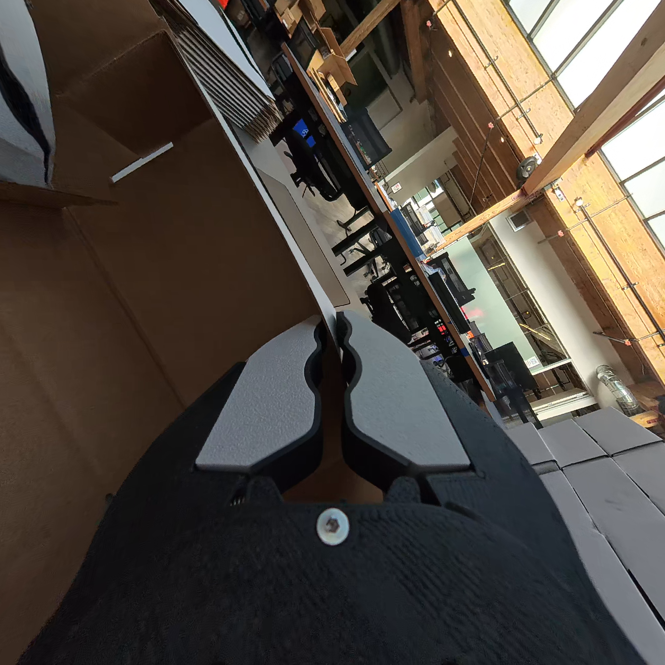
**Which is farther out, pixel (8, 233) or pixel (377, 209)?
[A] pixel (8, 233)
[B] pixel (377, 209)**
B

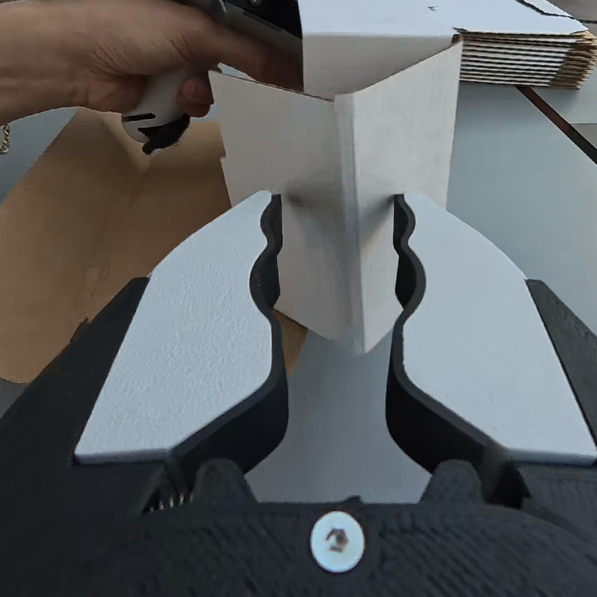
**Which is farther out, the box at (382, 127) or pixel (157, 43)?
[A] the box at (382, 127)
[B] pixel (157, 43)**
B

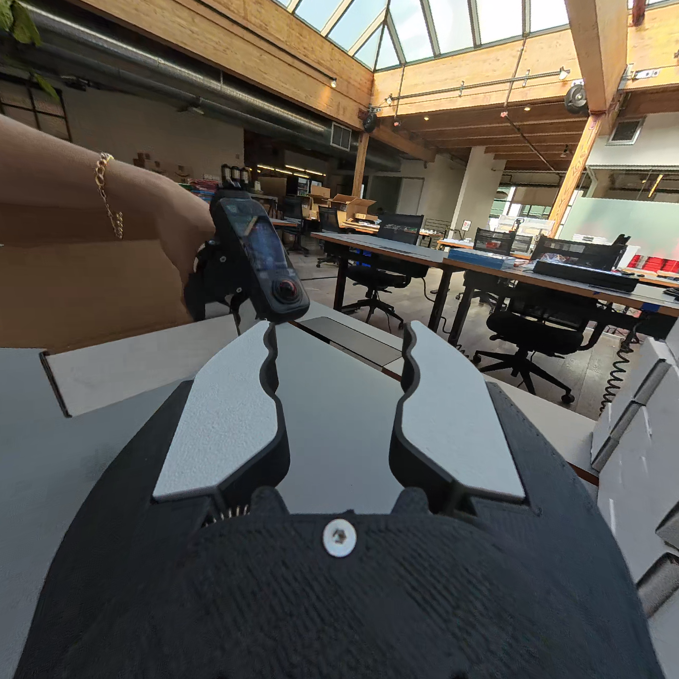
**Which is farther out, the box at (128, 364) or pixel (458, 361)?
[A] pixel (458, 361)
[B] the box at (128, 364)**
B

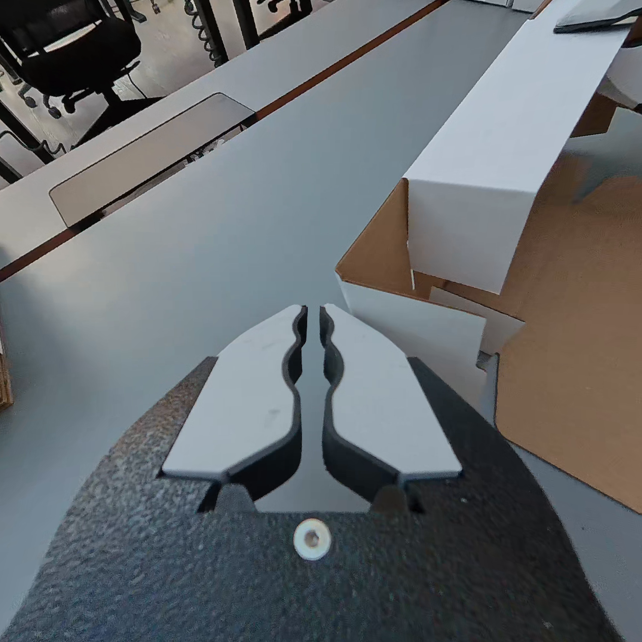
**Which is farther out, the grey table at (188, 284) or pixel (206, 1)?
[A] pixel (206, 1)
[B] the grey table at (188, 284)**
A

